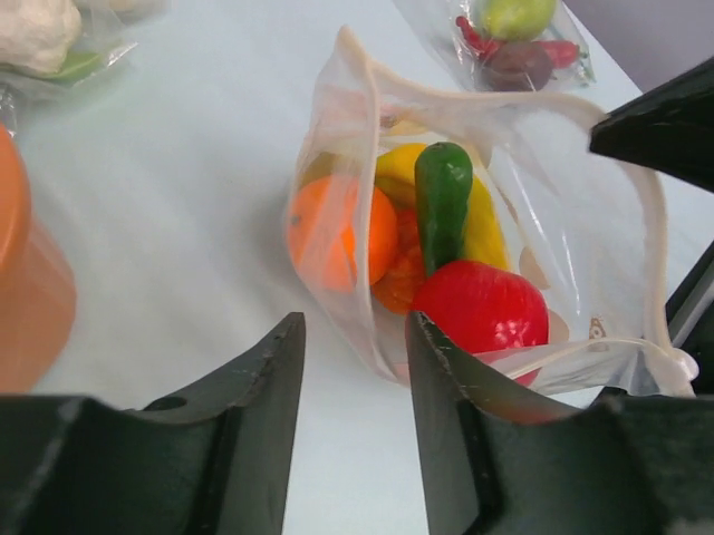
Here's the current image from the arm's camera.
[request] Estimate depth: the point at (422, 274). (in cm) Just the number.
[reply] 28.7
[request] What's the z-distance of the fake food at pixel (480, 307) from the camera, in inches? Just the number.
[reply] 8.9
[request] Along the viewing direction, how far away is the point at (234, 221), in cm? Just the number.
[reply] 35.2
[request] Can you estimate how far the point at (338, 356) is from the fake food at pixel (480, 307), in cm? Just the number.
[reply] 15.1
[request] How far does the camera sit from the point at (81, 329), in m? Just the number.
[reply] 0.295
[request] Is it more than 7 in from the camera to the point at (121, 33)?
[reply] Yep.
